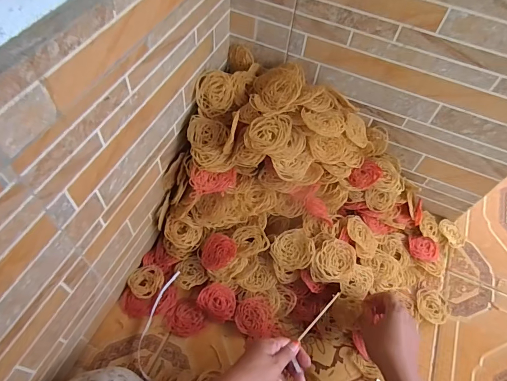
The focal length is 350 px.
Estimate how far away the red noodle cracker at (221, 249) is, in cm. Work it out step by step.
Edges: (216, 232), (216, 270)
Actual span ≈ 6.0 cm
Apparent span = 270 − 232 = 38 px
Depth = focal length × actual span / apparent span = 350 × 6.0 / 38 = 55.3 cm
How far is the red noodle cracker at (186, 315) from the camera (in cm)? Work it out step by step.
Edges: (170, 331), (198, 308)
Actual span ≈ 5.8 cm
Apparent span = √((198 − 170)² + (331 − 308)²) = 36 px
Depth = focal length × actual span / apparent span = 350 × 5.8 / 36 = 56.4 cm
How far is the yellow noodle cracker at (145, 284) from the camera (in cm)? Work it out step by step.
Edges: (132, 294), (159, 268)
Actual span ≈ 6.1 cm
Apparent span = √((159 − 132)² + (294 − 268)²) = 37 px
Depth = focal length × actual span / apparent span = 350 × 6.1 / 37 = 57.7 cm
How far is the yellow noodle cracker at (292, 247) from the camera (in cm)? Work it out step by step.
Edges: (270, 250), (315, 250)
Actual span ≈ 7.2 cm
Apparent span = 315 − 270 = 45 px
Depth = focal length × actual span / apparent span = 350 × 7.2 / 45 = 56.0 cm
